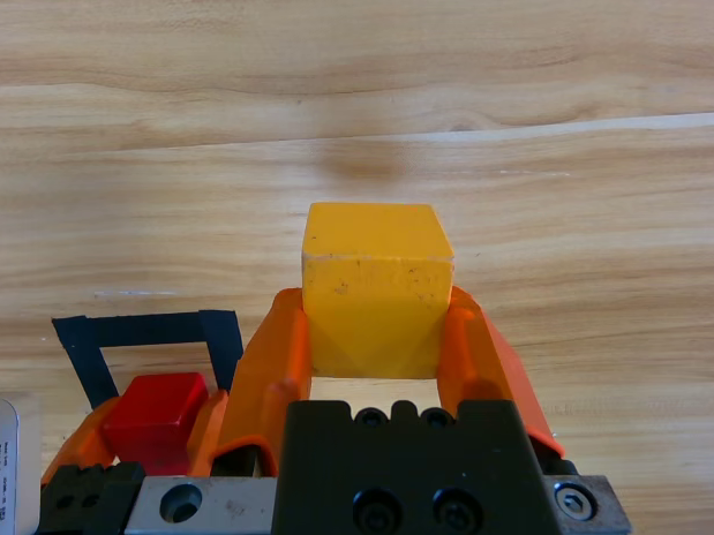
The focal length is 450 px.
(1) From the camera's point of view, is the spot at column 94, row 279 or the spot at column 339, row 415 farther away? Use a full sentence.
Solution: Of the pair the spot at column 339, row 415 and the spot at column 94, row 279, the one farther out is the spot at column 94, row 279.
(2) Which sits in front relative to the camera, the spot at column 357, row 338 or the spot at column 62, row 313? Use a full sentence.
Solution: Comparing how far the spot at column 357, row 338 and the spot at column 62, row 313 are from the camera, the nearer is the spot at column 357, row 338.
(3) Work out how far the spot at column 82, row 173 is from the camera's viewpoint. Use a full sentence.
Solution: From where the picture was taken, the spot at column 82, row 173 is about 8.2 in away.
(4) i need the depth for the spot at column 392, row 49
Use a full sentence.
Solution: The spot at column 392, row 49 lies at roughly 7.3 in from the camera.
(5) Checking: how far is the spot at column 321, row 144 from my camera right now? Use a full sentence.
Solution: Along the camera's viewing axis, the spot at column 321, row 144 is 8.0 in out.
